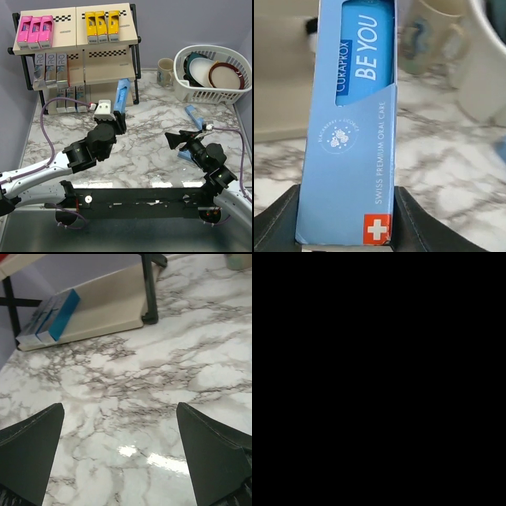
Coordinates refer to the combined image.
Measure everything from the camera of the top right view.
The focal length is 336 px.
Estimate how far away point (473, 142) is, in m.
0.582
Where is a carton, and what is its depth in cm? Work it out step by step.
Location: (350, 114)
Edges: (312, 91), (395, 97)
Size in pixels = sqrt((395 - 312)^2 + (97 - 91)^2) = 83 px
True size: about 3.5 cm
Distance from the camera = focal length * true size / size in pixels = 336 * 3.5 / 83 = 14.2 cm
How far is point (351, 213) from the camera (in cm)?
12.1
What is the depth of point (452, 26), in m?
0.540
